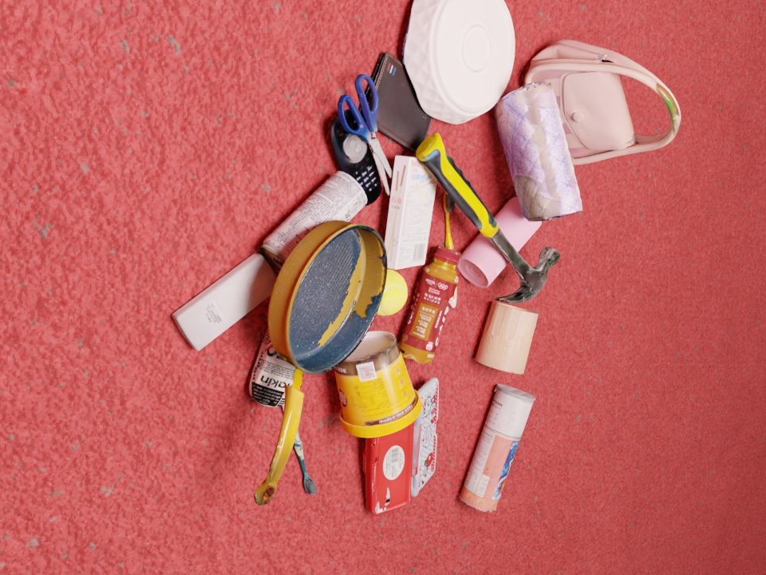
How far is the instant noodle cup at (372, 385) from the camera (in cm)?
102.9
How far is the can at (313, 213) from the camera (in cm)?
92.6
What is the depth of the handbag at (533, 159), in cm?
107.7
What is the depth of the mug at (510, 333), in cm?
124.1
